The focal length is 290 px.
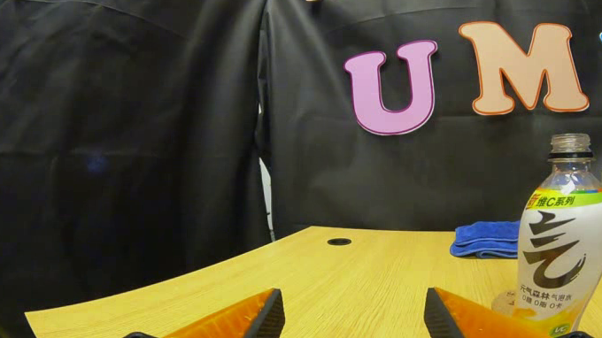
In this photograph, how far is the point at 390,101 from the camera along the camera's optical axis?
800mm

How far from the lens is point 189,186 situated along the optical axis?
0.701 meters

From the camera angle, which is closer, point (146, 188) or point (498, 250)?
point (498, 250)

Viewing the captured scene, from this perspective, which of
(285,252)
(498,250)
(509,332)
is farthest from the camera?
(285,252)

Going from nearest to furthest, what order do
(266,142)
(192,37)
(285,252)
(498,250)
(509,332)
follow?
(509,332)
(498,250)
(285,252)
(192,37)
(266,142)

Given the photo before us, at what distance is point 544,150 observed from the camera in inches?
22.54

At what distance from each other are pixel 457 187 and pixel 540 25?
2.216 feet

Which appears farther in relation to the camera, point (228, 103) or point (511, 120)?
point (228, 103)

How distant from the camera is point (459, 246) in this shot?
48.9cm

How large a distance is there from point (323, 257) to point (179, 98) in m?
0.571

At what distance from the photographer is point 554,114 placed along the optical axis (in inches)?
21.61

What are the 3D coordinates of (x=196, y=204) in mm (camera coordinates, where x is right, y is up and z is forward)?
(-278, -104, 710)

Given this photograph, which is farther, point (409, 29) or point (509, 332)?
point (409, 29)

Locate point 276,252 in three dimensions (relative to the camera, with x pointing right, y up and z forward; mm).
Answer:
(-58, -203, 589)

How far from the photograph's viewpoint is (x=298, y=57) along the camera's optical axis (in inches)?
35.36

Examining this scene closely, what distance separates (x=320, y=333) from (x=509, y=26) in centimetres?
98.9

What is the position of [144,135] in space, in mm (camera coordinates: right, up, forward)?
(-384, 88, 612)

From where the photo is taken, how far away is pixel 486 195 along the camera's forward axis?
2.178 ft

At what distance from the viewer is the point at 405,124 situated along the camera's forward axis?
775 mm

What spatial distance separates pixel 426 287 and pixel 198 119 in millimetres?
693

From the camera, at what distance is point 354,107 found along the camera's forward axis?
2.805 ft

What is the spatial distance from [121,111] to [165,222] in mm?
319

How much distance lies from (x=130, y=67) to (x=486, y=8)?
1.047 metres
